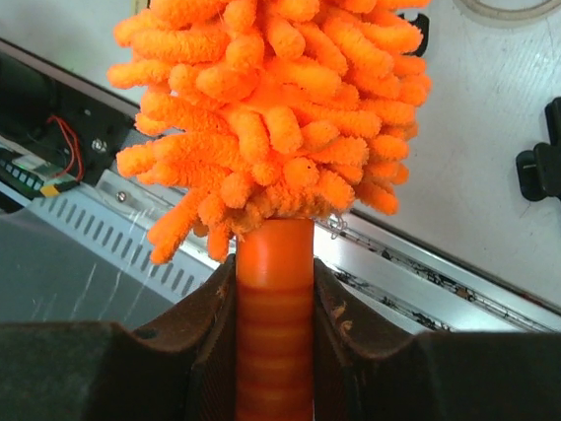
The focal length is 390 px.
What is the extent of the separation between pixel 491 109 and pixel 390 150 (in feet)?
0.679

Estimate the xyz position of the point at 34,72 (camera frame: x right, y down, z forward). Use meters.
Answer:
(-0.214, -0.120, 0.340)

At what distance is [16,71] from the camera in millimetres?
314

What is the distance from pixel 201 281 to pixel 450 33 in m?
0.270

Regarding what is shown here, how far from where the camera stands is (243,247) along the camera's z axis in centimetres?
11.9

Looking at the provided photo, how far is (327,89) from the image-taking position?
106 mm

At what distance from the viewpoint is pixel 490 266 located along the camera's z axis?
0.267 meters

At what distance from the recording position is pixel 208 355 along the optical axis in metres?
0.069

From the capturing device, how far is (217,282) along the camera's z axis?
0.113 metres

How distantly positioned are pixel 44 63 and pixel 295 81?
1.230ft

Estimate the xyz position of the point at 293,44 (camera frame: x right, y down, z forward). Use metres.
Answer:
(0.003, -0.043, 0.102)

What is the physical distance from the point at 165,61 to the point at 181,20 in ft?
0.039

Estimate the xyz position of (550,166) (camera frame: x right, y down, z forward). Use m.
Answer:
(0.176, -0.029, 0.252)

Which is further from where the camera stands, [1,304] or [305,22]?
[1,304]

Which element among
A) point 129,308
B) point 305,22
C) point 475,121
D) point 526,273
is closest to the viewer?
point 305,22

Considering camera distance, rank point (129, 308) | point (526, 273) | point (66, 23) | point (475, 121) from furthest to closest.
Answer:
point (66, 23) > point (129, 308) > point (475, 121) > point (526, 273)

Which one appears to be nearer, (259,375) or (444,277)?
(259,375)

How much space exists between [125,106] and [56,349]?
0.357 meters

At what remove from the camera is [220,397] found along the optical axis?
0.083 meters

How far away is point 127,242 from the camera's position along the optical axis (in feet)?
1.084

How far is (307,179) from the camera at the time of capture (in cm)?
10.9

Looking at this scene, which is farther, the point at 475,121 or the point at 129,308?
the point at 129,308

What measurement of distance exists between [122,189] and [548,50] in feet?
1.137
